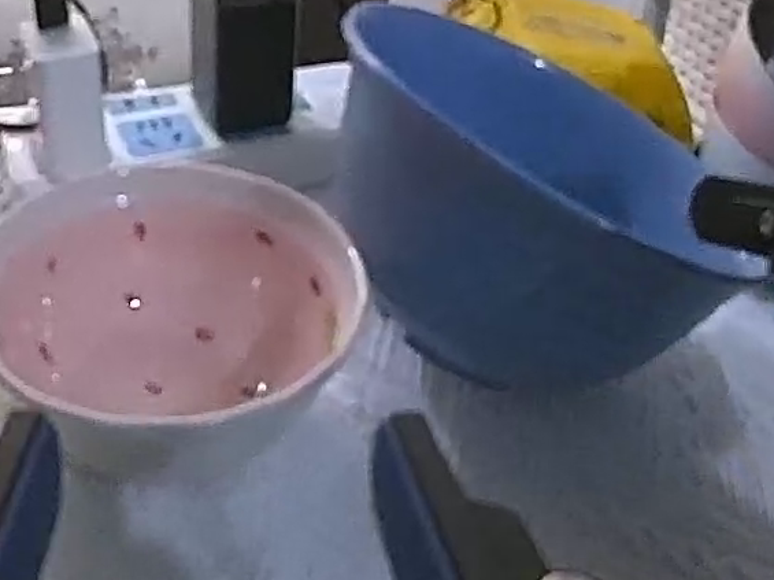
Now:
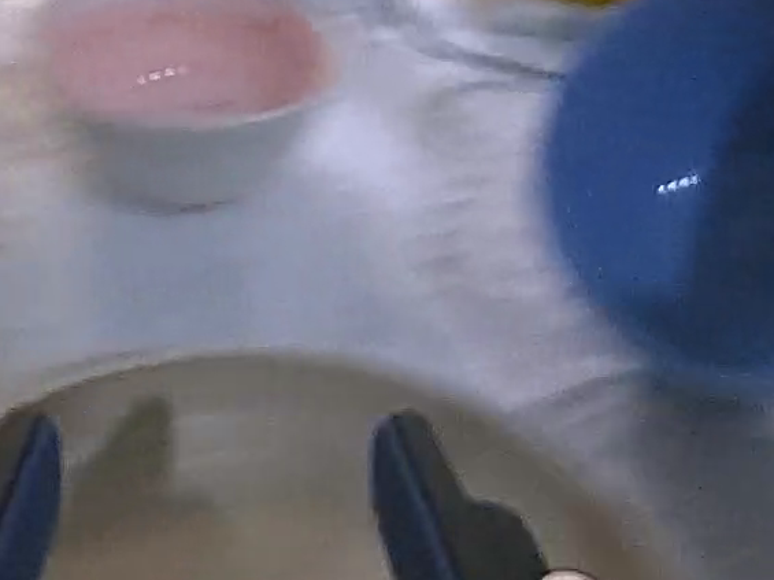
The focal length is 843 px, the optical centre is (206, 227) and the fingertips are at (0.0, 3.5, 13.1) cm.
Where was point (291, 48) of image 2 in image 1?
[292, 272]
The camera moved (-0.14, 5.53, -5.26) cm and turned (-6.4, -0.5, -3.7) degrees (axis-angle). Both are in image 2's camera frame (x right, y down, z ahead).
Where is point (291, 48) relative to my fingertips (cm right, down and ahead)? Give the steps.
Same point in image 1: (292, 272)
Lens distortion: small
Without the rotation = (292, 272) rotated by (6.4, 0.5, 3.7) degrees = (299, 184)
Shift in y = 184 - 48 = 136 px
Pixels from centre = 184 - 227 = -43 px
Depth = (focal length * move down - pixels from centre * move ahead) / shift = (843 * 5.53 - (-43) * (-5.26)) / 136 = (4661.79 - 226.18) / 136 = 4435.61 / 136 = 32.6 cm
Right of the camera = (x - centre x) * depth / focal length = (291 - 206) * 32.6 / 843 = 3.3 cm
Down from the camera = (y - centre y) * depth / focal length = (48 - 227) * 32.6 / 843 = -6.9 cm
Offset = (right, down, depth) - fingertips = (3.3, -6.9, 32.6) - (0.0, 3.5, 13.1) = (3.3, -10.4, 19.5) cm
Between the fingers? no
